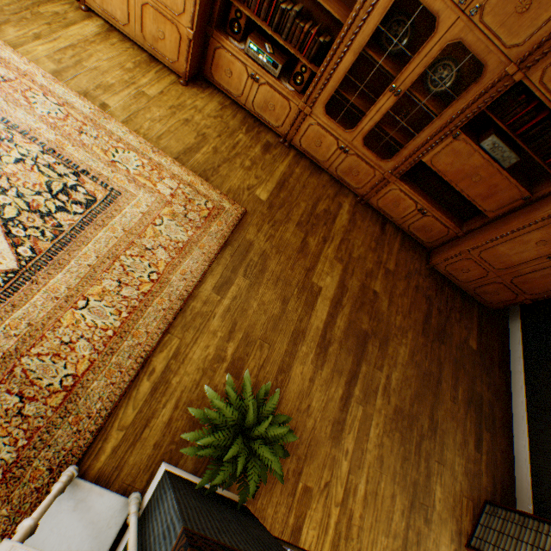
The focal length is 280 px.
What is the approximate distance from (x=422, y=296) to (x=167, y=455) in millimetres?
3622

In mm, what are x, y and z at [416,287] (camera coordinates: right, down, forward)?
(2024, 167, 3961)

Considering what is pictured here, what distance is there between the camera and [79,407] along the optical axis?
1.96 meters

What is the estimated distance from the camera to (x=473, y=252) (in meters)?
3.70

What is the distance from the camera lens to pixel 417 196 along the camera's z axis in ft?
12.0

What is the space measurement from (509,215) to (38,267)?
16.1 ft

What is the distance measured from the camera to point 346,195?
13.2 ft

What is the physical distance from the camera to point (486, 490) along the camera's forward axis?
10.6ft

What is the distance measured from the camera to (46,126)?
2516mm

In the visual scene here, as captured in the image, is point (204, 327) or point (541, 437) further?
point (541, 437)

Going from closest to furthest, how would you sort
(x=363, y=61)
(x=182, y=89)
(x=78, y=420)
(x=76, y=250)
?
(x=78, y=420) → (x=76, y=250) → (x=363, y=61) → (x=182, y=89)

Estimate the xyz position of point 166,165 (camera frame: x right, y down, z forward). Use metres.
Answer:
(-1.15, -1.16, 2.90)

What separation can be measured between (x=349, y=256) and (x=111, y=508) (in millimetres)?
3244

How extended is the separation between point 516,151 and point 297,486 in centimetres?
399

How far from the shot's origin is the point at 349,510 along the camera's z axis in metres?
2.51

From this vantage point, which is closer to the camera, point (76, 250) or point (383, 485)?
point (76, 250)

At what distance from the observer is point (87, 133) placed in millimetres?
2662

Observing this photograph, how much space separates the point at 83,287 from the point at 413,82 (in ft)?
11.7

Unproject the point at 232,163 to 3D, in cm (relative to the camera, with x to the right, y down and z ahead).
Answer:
(-52, -136, 333)

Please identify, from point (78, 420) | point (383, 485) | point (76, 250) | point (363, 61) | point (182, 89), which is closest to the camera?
point (78, 420)

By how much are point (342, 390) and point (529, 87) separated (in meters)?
3.30

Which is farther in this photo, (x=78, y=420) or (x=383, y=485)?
(x=383, y=485)

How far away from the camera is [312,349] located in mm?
2910
